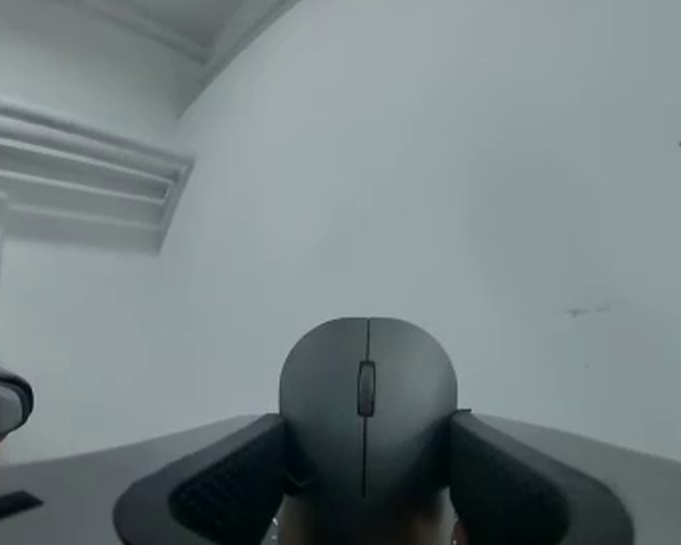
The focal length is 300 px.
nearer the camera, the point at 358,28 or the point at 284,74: point at 358,28
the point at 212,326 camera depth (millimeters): 1232
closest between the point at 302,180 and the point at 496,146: point at 496,146
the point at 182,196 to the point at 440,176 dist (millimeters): 1430
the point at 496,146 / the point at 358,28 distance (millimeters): 630
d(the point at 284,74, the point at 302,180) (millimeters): 485
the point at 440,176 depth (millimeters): 622
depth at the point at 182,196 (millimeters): 1533
